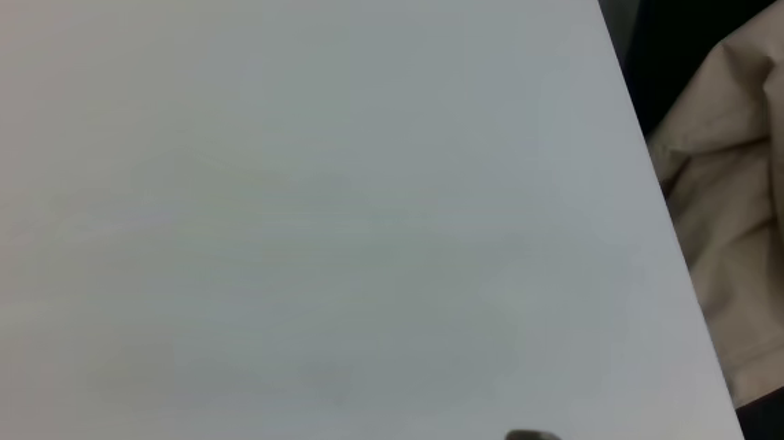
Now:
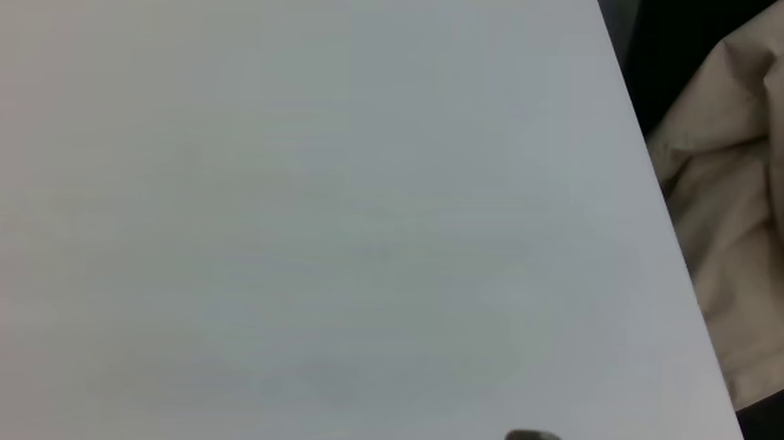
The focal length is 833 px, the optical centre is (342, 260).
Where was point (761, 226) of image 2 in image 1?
[762, 226]
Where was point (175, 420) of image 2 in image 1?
[176, 419]
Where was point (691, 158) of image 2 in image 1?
[690, 159]
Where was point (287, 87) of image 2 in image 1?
[288, 86]
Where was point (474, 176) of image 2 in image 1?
[474, 176]
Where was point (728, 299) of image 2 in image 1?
[727, 299]
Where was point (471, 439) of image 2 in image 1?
[472, 439]
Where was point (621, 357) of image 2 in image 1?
[621, 357]
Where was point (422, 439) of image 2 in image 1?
[422, 439]
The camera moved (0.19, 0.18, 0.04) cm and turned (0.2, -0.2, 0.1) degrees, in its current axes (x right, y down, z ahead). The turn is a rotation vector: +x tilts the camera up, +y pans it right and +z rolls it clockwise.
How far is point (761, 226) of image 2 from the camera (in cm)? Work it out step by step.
In image 1: (762, 226)
Lens distortion: small
With the camera's turn undone = (762, 226) rotated by (-0.2, 0.2, -0.1) degrees = (766, 228)
Parallax in x = 766 - 761 = 5 px, too small to triangulate
Depth by eye ≈ 75.8 cm
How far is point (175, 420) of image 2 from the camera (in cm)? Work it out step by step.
In image 1: (176, 419)
Lens distortion: small
With the camera's turn undone = (176, 419) rotated by (-0.2, 0.2, -0.1) degrees = (179, 422)
Parallax in x = 179 - 175 = 4 px, too small to triangulate
Depth by eye ≈ 48.2 cm
